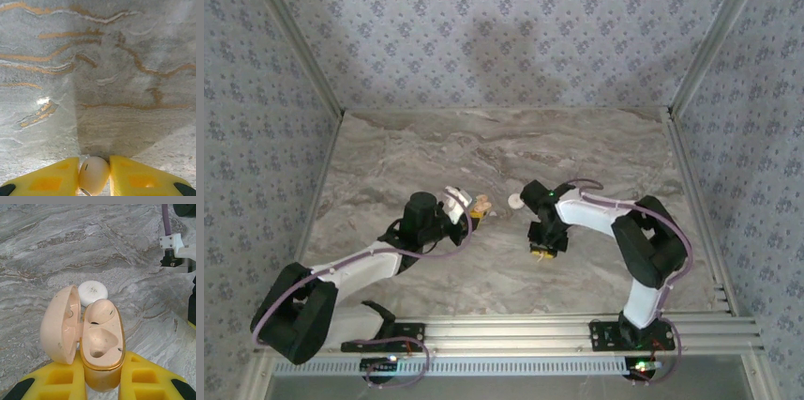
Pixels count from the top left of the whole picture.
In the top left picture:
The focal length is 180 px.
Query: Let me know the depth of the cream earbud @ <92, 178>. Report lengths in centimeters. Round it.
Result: 8
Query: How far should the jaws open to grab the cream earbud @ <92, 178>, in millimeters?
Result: 14
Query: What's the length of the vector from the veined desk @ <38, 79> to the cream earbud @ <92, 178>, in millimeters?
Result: 52
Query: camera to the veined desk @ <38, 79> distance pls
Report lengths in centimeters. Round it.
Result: 7
